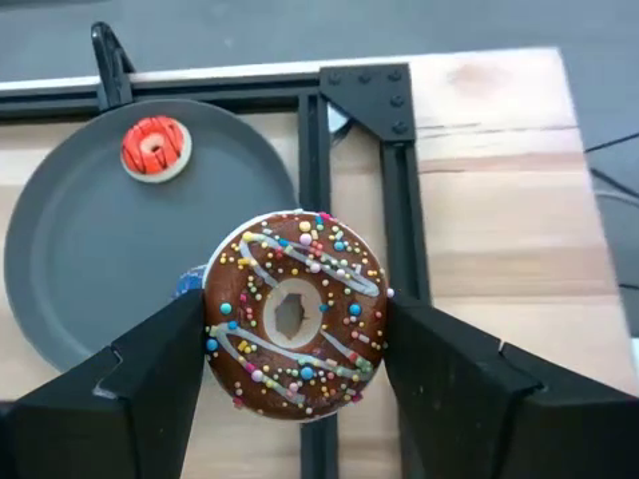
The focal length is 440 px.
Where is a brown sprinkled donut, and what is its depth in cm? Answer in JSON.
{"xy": [296, 289], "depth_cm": 9.9}
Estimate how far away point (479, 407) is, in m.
0.067
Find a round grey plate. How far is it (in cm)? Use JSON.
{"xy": [108, 234], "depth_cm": 30.0}
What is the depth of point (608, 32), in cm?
126.0
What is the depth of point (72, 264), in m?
0.295
